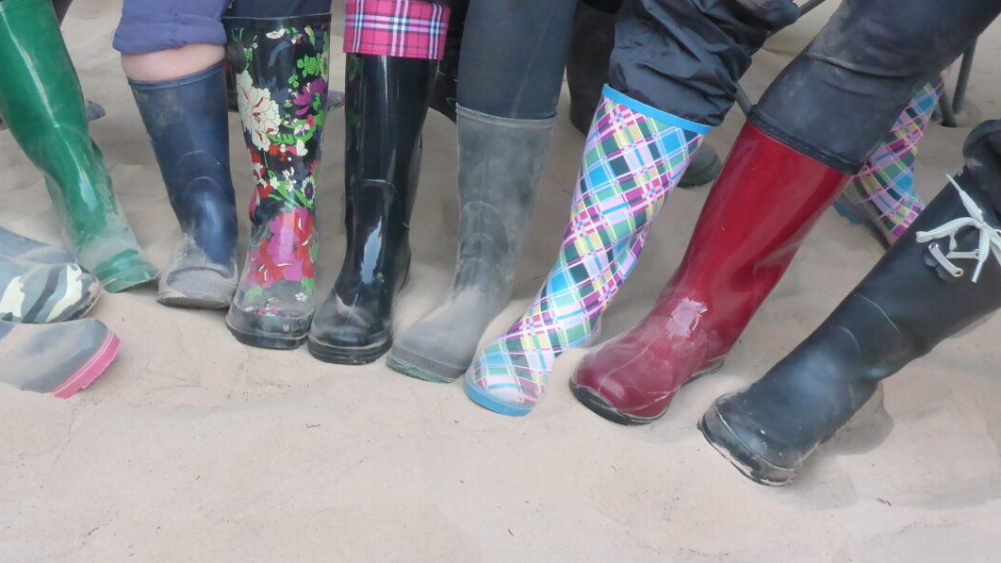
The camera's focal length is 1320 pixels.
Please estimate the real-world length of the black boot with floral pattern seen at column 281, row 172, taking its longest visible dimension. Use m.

0.36 meters.

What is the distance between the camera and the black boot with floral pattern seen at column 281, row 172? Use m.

1.48 meters.

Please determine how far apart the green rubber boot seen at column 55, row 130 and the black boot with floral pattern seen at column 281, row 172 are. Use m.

0.28 meters.

